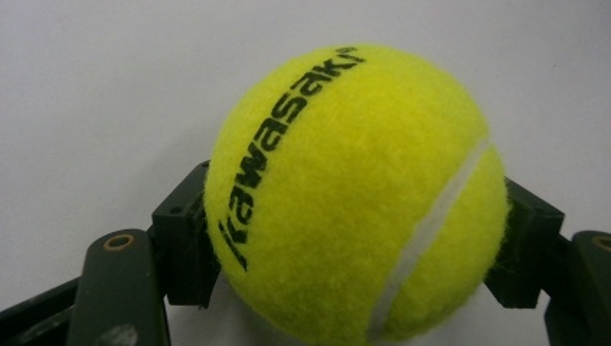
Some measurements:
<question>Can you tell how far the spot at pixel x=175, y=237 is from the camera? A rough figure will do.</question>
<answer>69 millimeters</answer>
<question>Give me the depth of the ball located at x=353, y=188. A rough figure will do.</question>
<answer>39 millimeters</answer>
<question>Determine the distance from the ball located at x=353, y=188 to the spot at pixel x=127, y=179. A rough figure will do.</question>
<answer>96 millimeters</answer>
